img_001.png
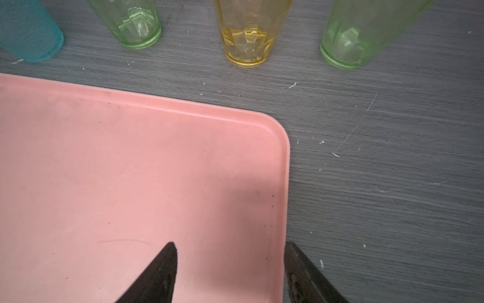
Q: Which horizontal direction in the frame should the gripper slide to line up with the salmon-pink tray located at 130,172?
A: left
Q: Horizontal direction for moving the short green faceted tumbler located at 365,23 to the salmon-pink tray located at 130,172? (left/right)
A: left
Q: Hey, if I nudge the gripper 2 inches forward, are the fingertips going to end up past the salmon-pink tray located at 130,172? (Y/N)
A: N
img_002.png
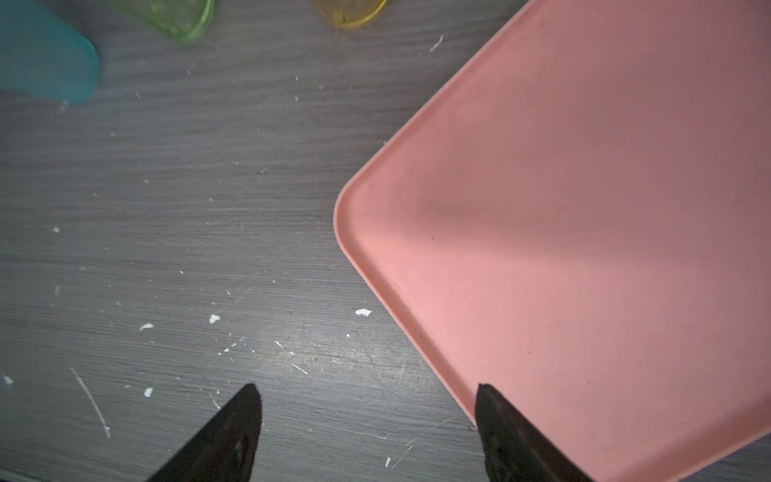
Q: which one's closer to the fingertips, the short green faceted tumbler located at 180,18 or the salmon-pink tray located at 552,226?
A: the salmon-pink tray
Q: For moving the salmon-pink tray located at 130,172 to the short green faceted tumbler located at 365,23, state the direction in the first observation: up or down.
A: up
